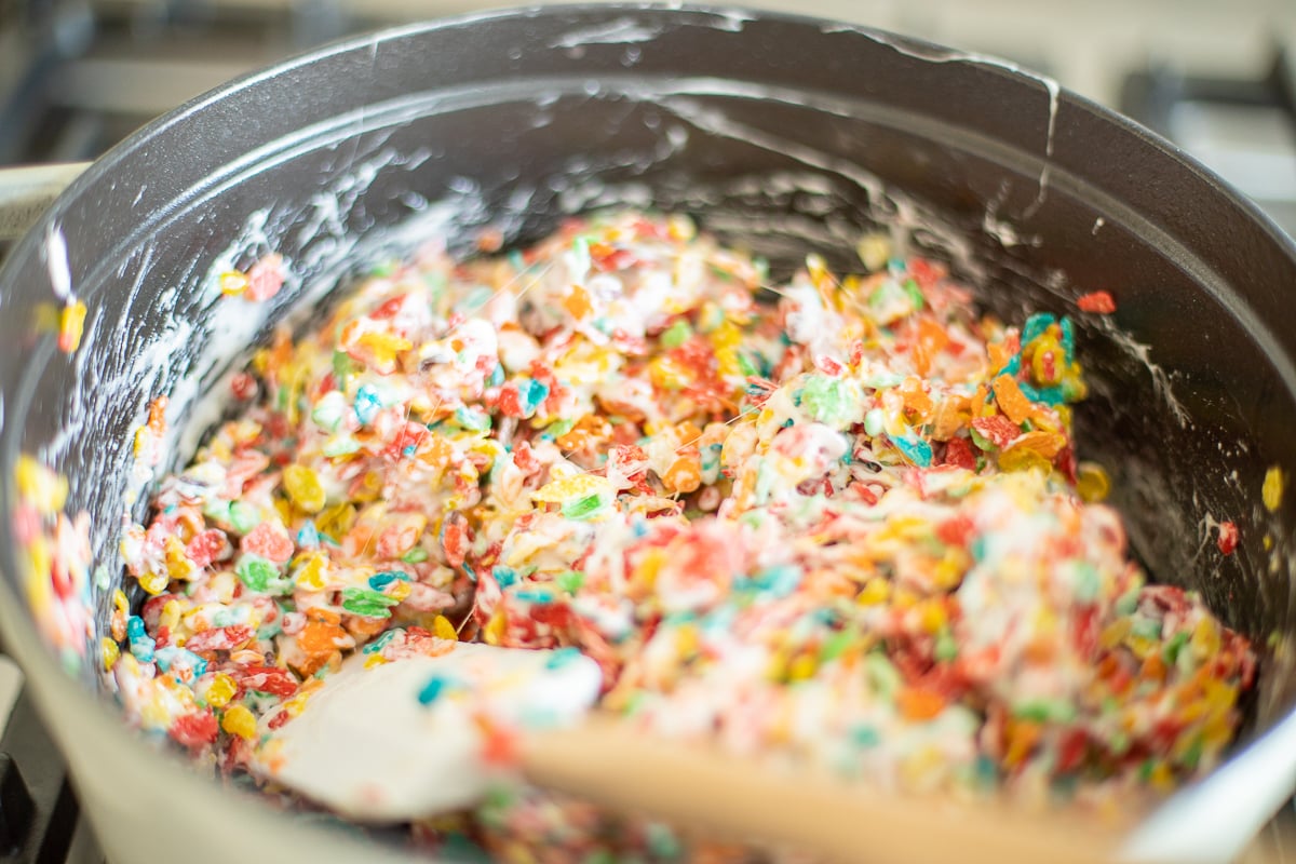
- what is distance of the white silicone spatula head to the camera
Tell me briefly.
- Looks like 31.0 centimetres.
